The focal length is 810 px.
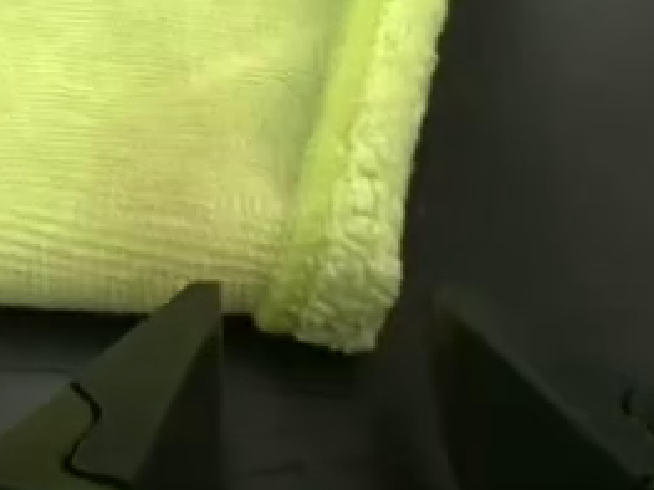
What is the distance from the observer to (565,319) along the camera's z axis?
0.140 metres

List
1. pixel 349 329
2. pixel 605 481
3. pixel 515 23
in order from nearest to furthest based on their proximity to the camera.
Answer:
pixel 605 481
pixel 349 329
pixel 515 23

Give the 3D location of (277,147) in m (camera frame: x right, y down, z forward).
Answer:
(-0.009, -0.016, 0.135)

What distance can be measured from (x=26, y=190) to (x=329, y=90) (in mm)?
53

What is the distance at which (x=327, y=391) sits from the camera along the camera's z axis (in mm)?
128

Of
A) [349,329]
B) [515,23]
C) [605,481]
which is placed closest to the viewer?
[605,481]

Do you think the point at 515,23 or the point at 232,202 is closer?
the point at 232,202

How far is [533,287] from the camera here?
14.2 centimetres

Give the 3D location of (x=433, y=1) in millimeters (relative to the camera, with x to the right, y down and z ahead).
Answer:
(20, -46, 150)

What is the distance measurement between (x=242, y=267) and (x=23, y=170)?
39mm

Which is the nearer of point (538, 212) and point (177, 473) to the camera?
point (177, 473)

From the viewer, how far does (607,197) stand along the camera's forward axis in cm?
15.5

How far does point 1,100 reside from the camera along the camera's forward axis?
0.441 ft

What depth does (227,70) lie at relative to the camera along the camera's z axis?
0.476 ft

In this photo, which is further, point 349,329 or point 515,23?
point 515,23

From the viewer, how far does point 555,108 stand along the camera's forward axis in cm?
16.5

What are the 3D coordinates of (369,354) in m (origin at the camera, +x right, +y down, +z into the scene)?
(0.006, 0.017, 0.132)

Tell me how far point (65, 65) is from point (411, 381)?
8.2cm

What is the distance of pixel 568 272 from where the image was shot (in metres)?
0.145

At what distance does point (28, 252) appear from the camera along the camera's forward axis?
117mm

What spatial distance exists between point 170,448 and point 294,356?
0.200ft

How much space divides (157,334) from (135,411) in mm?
18

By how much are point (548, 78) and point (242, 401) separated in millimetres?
94
